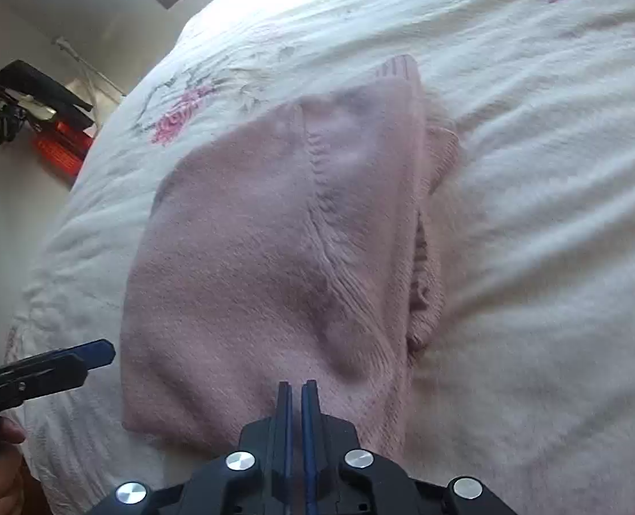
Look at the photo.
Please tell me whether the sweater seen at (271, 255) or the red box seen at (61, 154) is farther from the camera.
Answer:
The red box.
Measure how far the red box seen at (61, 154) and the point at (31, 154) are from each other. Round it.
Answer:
About 27 centimeters.
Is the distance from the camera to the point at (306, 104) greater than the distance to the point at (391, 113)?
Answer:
Yep.
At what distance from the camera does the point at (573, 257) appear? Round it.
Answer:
About 13 centimeters.
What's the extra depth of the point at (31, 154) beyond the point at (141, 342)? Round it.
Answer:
About 153 centimeters.
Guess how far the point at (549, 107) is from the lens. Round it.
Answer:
About 17 centimeters.
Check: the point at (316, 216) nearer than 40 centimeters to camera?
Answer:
Yep.
